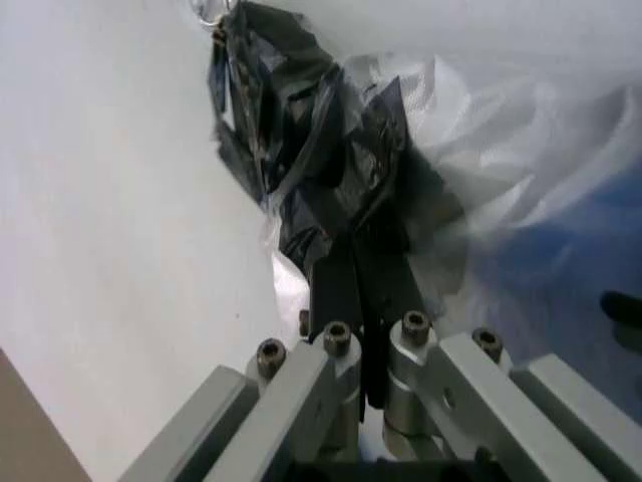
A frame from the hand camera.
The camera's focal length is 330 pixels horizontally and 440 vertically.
I'd like the distance from the camera to the point at <64, 105>. A rough figure will do.
~26 centimeters.
Tell me the distance between the camera and the point at <284, 186>. A rough figure will do.
~13 centimeters.
Which one is closer to the lens, the point at <155, 143> or the point at <186, 287>, in this image?
The point at <155, 143>.
What's the z-distance of the point at <639, 58> from the camera? A rough figure will do.
~10 centimeters.
Would you say the point at <68, 137> or the point at <323, 327> is farther from the camera?
The point at <68, 137>.
